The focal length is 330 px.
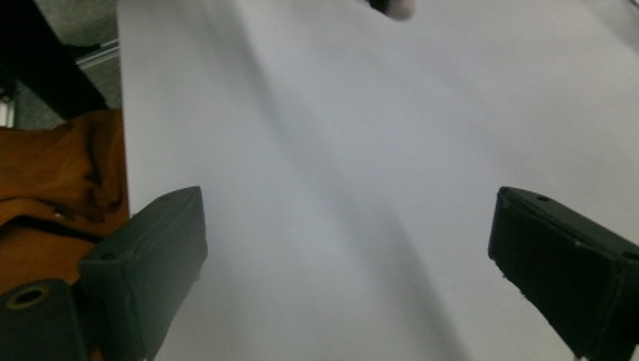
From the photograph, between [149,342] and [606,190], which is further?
[606,190]

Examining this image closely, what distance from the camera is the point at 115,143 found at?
1.012ft

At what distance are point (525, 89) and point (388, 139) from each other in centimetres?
8.3

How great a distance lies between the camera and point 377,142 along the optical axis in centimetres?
18.5

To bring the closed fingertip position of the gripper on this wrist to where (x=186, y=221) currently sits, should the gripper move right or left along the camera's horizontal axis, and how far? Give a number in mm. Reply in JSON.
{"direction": "left", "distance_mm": 42}

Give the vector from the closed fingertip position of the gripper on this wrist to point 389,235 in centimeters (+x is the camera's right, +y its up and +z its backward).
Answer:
(2.7, -2.2, -5.2)

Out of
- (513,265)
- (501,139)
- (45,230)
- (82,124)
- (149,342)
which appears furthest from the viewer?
(82,124)

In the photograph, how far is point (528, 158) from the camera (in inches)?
6.67

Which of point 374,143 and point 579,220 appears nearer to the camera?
point 579,220

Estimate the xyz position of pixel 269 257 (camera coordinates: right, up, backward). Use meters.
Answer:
(-0.026, -0.040, -0.168)

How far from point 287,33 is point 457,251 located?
176 mm

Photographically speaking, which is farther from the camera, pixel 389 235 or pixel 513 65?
pixel 513 65

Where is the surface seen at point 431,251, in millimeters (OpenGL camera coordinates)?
(55, -35, -159)

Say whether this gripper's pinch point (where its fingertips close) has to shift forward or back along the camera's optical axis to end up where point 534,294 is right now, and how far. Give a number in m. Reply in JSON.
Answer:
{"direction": "back", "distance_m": 0.032}

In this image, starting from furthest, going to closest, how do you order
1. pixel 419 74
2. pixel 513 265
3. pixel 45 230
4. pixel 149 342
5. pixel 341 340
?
pixel 45 230 → pixel 419 74 → pixel 341 340 → pixel 513 265 → pixel 149 342

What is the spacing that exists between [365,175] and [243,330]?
0.099 meters

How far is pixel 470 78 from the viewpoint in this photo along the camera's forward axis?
19.2cm

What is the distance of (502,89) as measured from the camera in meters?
0.186

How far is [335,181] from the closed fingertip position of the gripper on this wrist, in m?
0.067

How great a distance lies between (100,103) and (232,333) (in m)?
0.420

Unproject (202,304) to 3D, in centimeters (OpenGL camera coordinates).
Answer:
(-5.8, -6.2, -16.2)

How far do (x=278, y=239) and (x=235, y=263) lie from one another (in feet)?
0.081

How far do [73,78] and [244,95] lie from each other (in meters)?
0.321

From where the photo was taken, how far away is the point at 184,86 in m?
0.219

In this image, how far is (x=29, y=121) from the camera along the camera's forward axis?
3.871ft

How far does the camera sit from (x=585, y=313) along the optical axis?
0.215 feet

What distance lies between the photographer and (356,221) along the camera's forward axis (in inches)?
6.65
